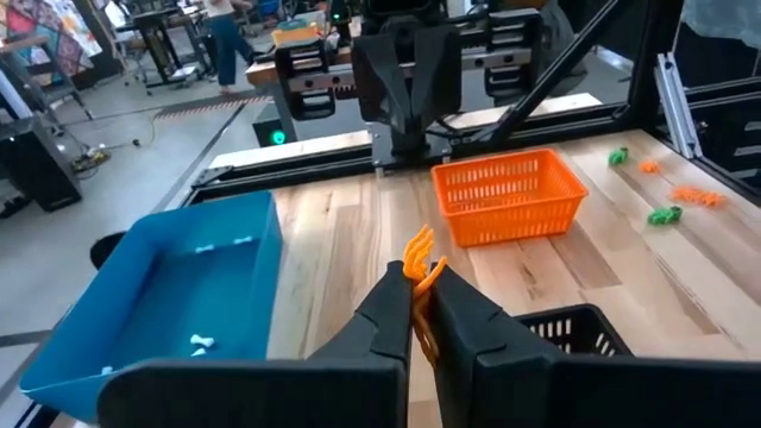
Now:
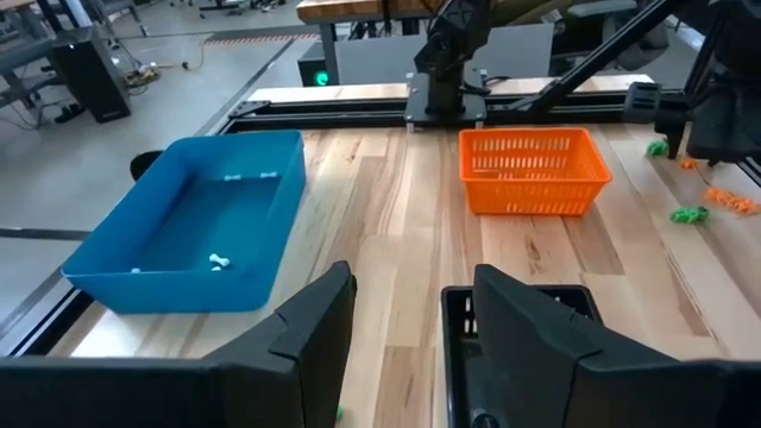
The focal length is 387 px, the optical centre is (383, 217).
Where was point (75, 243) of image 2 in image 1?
[30, 346]
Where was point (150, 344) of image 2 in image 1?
out of view
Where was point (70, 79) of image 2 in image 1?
[12, 172]
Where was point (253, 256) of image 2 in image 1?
[242, 330]
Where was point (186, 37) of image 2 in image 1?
[134, 115]
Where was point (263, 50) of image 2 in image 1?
[215, 118]
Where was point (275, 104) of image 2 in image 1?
[238, 167]
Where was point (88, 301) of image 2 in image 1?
[53, 415]
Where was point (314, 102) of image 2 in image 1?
[278, 161]
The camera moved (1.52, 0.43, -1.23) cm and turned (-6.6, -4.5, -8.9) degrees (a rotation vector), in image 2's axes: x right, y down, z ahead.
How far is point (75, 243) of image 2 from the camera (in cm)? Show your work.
Same point in image 1: (30, 346)
Lens distortion: small
Corrected for the turn = (30, 346) rotated by (6.6, 4.5, 8.9) degrees = (78, 243)
Disparity in x = 78 - 75 = 3 px, too small to triangulate
Depth by eye ≈ 189.8 cm
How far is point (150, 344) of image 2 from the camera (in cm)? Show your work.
Same point in image 1: out of view, so can't triangulate
Depth by eye ≈ 35.8 cm
